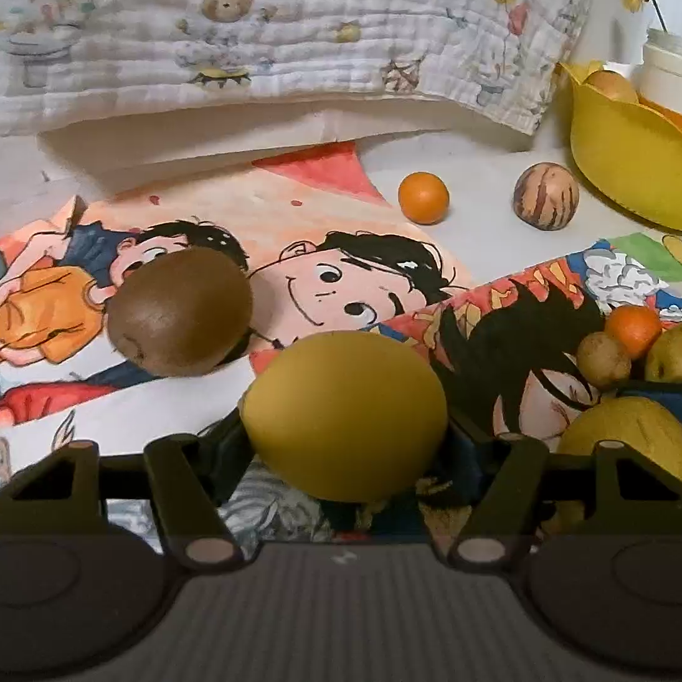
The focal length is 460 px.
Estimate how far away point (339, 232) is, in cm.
28.5
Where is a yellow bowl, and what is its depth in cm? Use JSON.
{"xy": [653, 178], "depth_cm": 29.4}
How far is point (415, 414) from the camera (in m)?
0.13
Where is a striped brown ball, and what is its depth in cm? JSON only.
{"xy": [547, 195], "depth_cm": 29.0}
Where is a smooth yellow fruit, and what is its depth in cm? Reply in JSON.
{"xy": [345, 414], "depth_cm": 12.2}
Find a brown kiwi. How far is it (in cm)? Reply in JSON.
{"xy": [179, 312], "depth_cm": 17.1}
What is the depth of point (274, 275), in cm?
25.0
